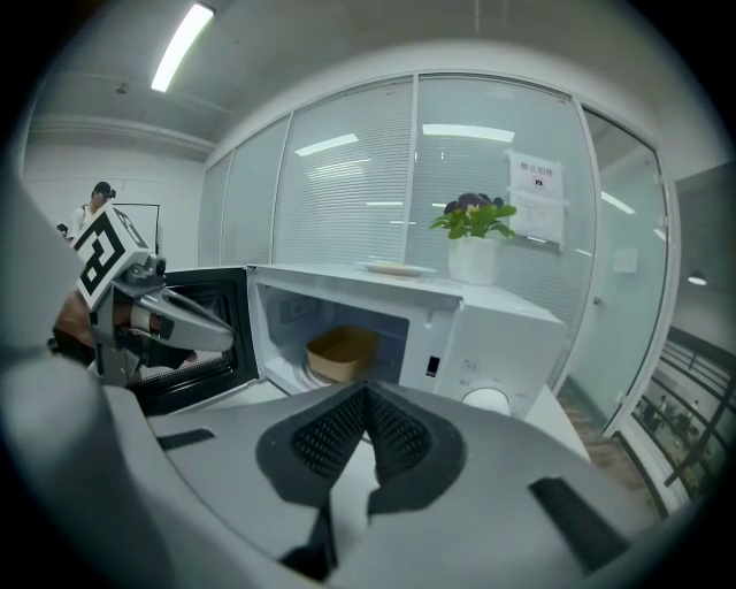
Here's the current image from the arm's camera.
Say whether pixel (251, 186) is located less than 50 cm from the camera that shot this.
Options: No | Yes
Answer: No
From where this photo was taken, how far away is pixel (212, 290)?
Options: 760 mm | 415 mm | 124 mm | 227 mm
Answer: 227 mm
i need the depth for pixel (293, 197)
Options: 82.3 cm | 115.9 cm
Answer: 115.9 cm
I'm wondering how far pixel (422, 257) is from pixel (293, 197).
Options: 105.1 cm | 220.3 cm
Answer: 105.1 cm
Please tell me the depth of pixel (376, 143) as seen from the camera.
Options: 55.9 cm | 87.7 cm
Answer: 87.7 cm
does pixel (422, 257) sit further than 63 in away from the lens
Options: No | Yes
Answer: No
